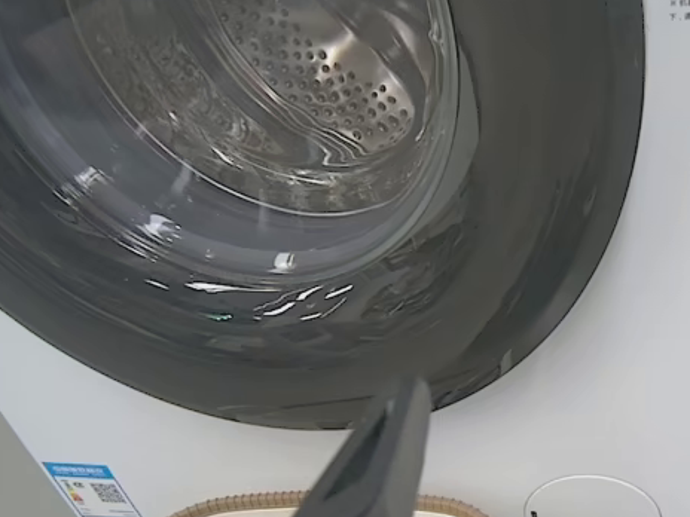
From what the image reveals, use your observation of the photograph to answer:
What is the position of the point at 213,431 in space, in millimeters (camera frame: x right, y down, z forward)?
(-95, 130, 596)

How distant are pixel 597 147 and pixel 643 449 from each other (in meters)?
0.250

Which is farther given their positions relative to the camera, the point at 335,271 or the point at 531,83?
the point at 335,271

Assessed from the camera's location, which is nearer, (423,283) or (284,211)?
(423,283)

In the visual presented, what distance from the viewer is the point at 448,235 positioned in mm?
415

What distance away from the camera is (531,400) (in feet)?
1.587

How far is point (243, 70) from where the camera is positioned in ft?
1.587

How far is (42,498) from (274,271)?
1.617 feet

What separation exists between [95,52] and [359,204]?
7.05 inches

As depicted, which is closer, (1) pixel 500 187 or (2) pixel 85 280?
(1) pixel 500 187

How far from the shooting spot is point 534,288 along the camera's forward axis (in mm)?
387

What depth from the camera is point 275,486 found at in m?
0.613

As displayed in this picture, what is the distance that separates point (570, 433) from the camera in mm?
489

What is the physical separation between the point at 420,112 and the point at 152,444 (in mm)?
353

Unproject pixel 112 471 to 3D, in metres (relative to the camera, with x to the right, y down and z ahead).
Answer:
(-0.184, 0.174, 0.665)

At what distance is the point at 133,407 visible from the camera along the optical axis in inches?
24.01

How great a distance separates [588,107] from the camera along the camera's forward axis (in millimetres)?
323

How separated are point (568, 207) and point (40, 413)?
0.474m

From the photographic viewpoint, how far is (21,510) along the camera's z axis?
0.849 meters

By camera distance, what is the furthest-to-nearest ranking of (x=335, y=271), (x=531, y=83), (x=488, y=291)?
1. (x=335, y=271)
2. (x=488, y=291)
3. (x=531, y=83)

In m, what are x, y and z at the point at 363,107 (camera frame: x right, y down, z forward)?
(0.012, -0.091, 0.462)

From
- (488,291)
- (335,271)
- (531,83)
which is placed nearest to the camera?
(531,83)

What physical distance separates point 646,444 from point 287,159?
0.998ft
